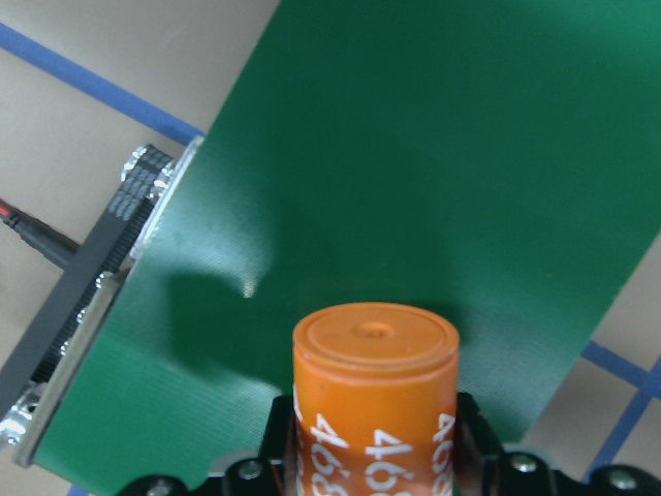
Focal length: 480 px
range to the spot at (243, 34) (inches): 8.7
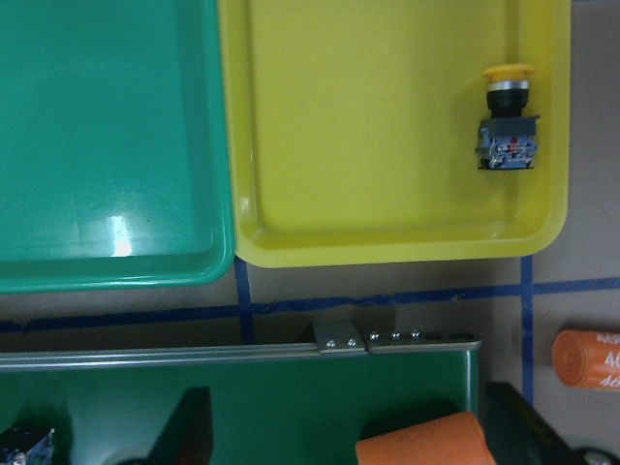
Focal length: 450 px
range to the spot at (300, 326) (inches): 14.8
